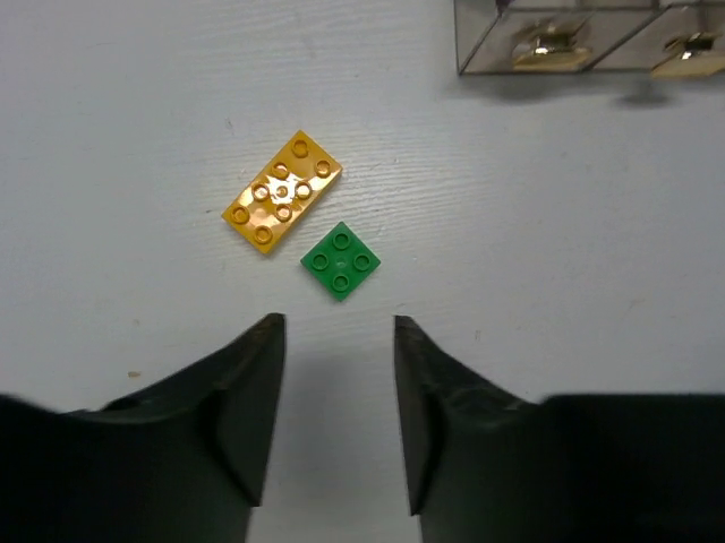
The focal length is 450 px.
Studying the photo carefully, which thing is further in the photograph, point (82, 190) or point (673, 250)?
point (673, 250)

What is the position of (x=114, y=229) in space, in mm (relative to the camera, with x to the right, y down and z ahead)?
(-136, -27, 251)

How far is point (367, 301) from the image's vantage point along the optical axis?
260 millimetres

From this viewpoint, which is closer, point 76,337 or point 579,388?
point 76,337

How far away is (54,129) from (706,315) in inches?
15.95

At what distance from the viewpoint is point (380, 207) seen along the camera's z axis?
261 mm

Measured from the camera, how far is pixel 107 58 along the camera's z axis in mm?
251

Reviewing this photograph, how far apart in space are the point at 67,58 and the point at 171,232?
0.115 metres

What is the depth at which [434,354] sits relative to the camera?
10.7 cm

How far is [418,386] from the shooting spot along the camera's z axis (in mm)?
97

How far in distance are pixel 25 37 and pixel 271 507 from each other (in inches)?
11.87

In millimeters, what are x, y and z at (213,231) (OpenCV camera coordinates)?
(-80, -25, 255)

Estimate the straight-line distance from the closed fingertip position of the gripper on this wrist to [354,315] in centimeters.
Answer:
11.1

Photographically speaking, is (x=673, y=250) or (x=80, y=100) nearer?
(x=80, y=100)

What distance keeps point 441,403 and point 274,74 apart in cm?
23.6

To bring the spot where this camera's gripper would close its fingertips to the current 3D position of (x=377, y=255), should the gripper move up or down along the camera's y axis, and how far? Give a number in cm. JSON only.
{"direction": "up", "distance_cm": 2.9}

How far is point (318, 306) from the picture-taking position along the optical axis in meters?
0.259

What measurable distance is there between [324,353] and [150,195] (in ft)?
0.442

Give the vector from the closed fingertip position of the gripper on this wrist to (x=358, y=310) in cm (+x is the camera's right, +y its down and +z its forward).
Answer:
(0.8, 0.4, 11.1)

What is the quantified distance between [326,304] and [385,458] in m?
0.097

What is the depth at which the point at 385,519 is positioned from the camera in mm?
261

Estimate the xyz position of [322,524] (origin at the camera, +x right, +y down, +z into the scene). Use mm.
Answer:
(-19, 146, 259)

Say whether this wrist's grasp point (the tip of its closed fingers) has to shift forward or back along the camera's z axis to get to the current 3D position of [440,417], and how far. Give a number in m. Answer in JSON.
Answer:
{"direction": "back", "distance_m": 0.074}

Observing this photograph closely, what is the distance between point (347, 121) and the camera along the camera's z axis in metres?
0.260

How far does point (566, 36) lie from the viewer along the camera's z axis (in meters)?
0.224
